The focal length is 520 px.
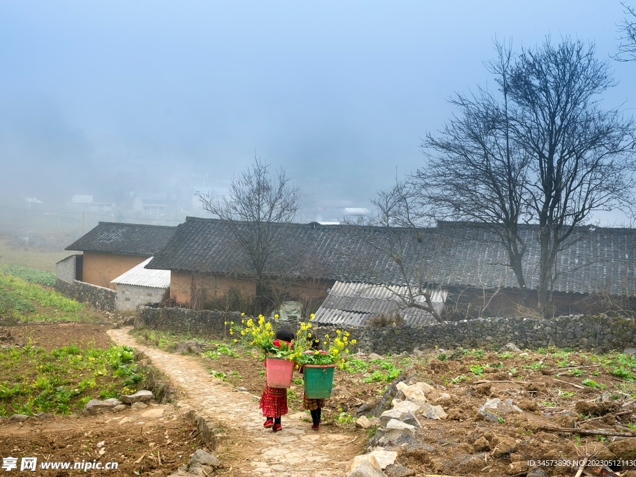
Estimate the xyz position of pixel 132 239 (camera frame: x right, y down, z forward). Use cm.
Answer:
(-1454, 6, 4092)

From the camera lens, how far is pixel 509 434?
5.43 metres

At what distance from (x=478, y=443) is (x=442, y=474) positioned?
658 mm

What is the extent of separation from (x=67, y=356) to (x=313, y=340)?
9472 mm

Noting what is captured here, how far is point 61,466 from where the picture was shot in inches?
234

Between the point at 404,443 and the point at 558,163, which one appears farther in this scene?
the point at 558,163

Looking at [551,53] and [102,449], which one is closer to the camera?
[102,449]

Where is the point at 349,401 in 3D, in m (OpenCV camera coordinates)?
(0.57, 2.97, 9.40)

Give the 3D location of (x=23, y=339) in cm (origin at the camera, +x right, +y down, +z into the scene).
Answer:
(-955, 326, 1694)

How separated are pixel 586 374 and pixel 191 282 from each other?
23.6 meters

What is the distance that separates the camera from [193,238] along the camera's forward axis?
31875 millimetres

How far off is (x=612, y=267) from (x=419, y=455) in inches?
871

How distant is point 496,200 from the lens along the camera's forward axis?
2187cm

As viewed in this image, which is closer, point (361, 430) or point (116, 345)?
point (361, 430)

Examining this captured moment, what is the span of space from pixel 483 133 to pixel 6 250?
4507 centimetres

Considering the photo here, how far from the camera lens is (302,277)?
26.5 metres

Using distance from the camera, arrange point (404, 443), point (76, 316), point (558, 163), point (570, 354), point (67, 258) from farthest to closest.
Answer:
point (67, 258) → point (76, 316) → point (558, 163) → point (570, 354) → point (404, 443)

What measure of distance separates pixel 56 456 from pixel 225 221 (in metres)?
24.7

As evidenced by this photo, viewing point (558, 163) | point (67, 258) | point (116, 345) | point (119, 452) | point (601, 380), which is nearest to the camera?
point (119, 452)

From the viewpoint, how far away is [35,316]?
2420 cm

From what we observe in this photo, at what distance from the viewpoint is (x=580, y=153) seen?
68.7 feet

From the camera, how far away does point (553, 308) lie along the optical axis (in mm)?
20938

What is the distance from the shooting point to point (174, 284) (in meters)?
30.0
